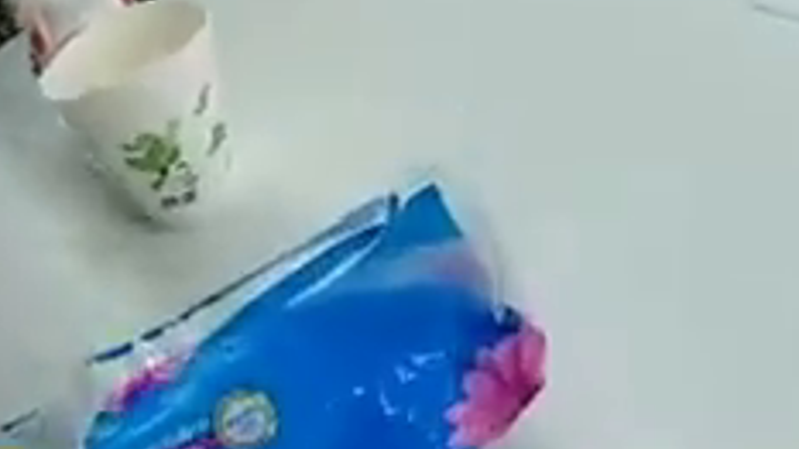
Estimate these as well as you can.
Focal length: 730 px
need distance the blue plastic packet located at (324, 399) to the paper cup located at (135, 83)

roughly 13.6 centimetres

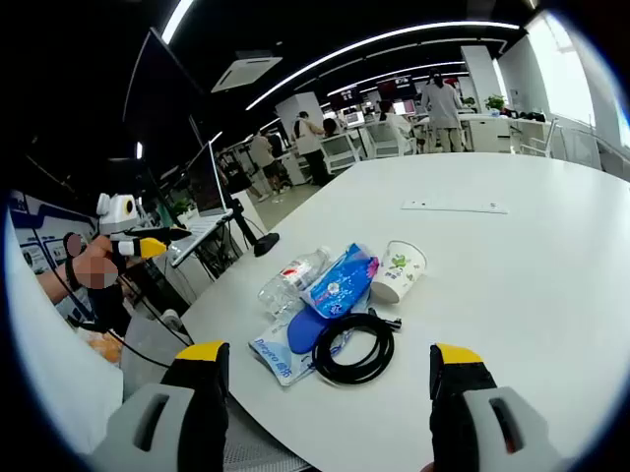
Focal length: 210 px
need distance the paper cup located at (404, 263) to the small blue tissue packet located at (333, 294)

roughly 12.3 centimetres

